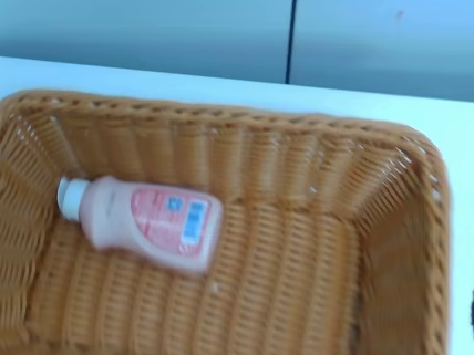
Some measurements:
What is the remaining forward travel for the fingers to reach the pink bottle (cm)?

Approx. 27.7cm.

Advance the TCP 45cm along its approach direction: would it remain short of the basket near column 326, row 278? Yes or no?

no

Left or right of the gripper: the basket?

Looks like right.

